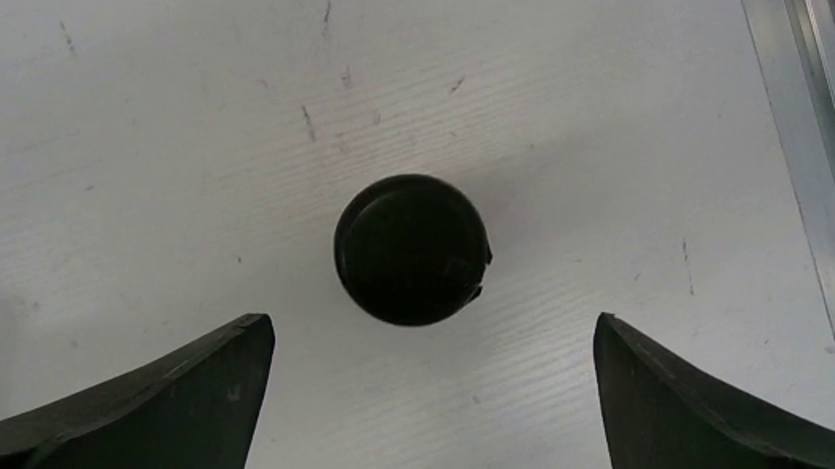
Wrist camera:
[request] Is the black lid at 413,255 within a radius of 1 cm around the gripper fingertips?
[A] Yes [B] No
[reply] B
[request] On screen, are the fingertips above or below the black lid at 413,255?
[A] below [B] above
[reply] A
